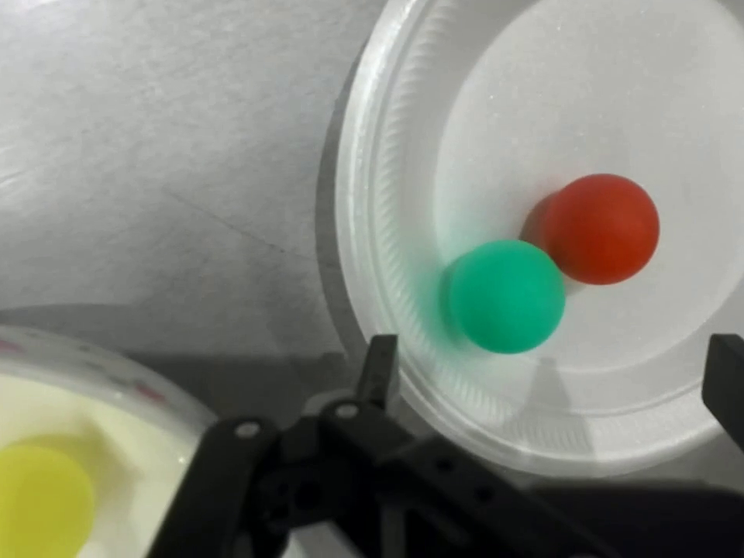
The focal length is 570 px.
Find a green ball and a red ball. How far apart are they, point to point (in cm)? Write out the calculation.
Green ball: pixel (508, 297), depth ≈ 19.3 cm
Red ball: pixel (600, 228), depth ≈ 19.3 cm
Difference across the image ≈ 3.9 cm
Depth difference = 19.3 - 19.3 = 0.0 cm
Distance = √(difference across the image² + depth difference²) = √(3.9² + 0.0²) = 3.9 cm
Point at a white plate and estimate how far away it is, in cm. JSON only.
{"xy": [614, 101], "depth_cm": 21.4}
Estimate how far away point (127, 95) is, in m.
0.171
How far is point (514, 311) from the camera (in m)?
0.194
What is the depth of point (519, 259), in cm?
19.6
